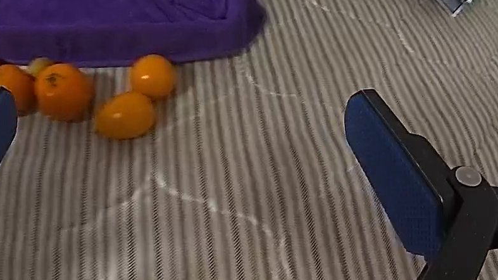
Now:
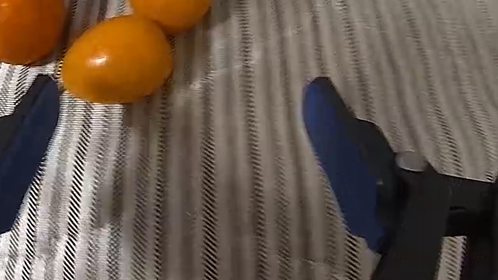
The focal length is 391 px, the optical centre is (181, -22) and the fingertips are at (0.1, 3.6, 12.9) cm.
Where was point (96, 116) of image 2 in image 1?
[114, 146]
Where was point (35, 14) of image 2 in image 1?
[77, 92]
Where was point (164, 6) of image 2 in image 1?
[150, 85]
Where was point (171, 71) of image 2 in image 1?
[154, 121]
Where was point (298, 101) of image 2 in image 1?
[228, 135]
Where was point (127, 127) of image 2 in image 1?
[132, 152]
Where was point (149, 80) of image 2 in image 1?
[144, 125]
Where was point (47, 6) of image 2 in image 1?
[83, 87]
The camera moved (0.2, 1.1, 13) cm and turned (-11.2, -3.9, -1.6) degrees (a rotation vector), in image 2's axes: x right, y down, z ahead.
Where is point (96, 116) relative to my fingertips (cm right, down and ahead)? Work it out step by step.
Match in image 1: (114, 146)
Lens distortion: too large to triangulate
Depth by eye ≈ 14.4 cm
Right of the camera ≈ -3.3 cm
Down from the camera ≈ 5.4 cm
From the fingertips = (right, down, depth) - fingertips = (-3.3, 5.4, 14.4) - (0.1, 3.6, 12.9) = (-3.4, 1.8, 1.5) cm
Between the fingers? no
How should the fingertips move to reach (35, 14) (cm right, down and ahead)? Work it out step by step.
Match in image 1: (77, 92)
Lens distortion: small
Corrected for the turn = (77, 92) rotated by (11.2, 3.9, 1.6) degrees = (106, 9)
Shift in x = 106 - 35 = 71 px
Pixels from centre = 106 - 181 = -75 px
Depth = (focal length · move right - pixels from centre · move ahead) / shift = (391 · 0.2 - (-75) · 13) / 71 = (78.2 - (-975)) / 71 = 1053.2 / 71 = 14.8 cm
Right of the camera ≈ -5.8 cm
Down from the camera ≈ 1.4 cm
From the fingertips = (right, down, depth) - fingertips = (-5.8, 1.4, 14.8) - (0.1, 3.6, 12.9) = (-5.9, -2.2, 1.9) cm
Between the fingers? no
